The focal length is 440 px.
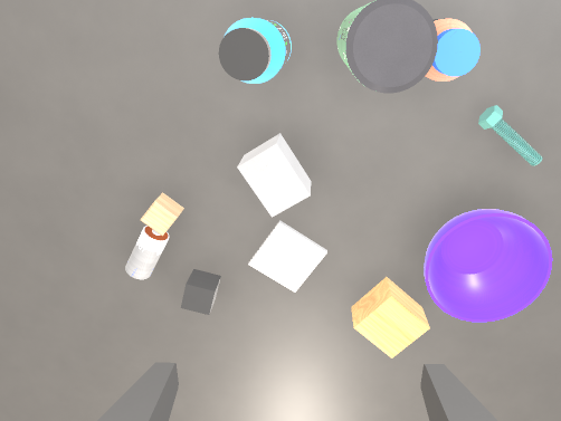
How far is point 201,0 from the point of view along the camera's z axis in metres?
0.37

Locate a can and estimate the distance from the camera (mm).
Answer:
(388, 44), 244 mm

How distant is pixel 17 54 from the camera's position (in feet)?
1.30

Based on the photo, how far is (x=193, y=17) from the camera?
0.37m

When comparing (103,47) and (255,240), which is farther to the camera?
(255,240)

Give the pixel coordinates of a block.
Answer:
[275,175]

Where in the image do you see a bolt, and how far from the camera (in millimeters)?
(509, 134), 373 millimeters

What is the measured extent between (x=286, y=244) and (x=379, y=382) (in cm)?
21.0

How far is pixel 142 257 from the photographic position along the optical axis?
0.44 meters

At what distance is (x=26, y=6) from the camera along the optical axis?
381mm

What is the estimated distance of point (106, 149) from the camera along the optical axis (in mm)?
425

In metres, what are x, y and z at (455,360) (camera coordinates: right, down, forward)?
(0.198, 0.170, 0.490)

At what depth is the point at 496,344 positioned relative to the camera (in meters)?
0.48

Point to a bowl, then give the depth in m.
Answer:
(486, 265), 0.435 m

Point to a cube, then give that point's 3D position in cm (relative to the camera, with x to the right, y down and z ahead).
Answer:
(162, 213), at (-10.9, 0.3, 41.8)

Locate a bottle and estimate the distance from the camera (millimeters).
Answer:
(254,49), 259 millimeters

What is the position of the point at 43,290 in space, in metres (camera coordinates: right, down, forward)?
(-0.255, 0.086, 0.494)

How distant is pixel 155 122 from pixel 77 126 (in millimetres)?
74

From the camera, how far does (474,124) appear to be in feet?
1.27

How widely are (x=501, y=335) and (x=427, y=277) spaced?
0.504 ft

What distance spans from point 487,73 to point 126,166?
34.1 centimetres
